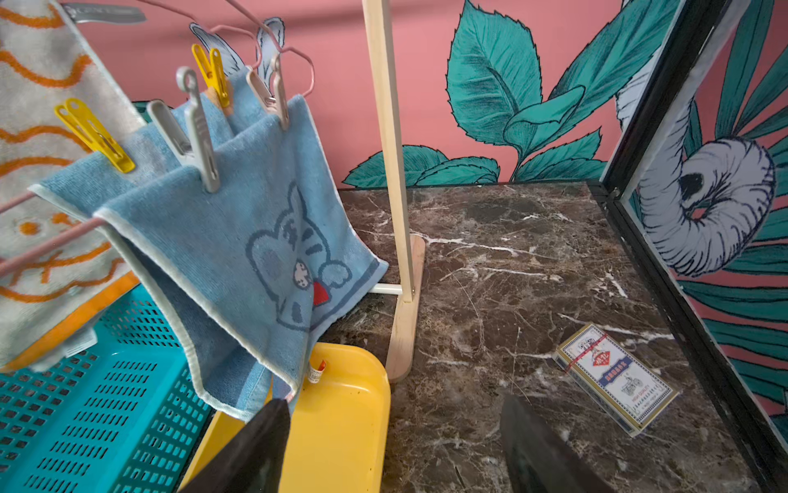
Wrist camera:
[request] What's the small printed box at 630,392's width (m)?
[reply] I'd put it at 0.059 meters.
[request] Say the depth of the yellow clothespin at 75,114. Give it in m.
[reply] 0.206 meters or so.
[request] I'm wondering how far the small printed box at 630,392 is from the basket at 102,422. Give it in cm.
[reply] Roughly 57.8 centimeters in a straight line.
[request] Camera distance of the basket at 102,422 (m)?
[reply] The depth is 0.325 meters.
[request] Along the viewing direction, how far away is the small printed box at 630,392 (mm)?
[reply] The small printed box at 630,392 sits about 265 millimeters away.
